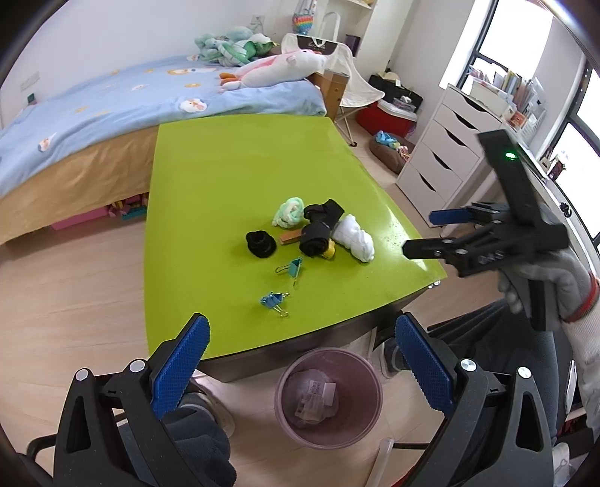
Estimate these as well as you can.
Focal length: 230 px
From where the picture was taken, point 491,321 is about 26.6 centimetres away.
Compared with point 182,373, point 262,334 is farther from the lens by 16.5 centimetres.
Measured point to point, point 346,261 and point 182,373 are 27.6 centimetres apart.
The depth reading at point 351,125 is 163.8 centimetres.
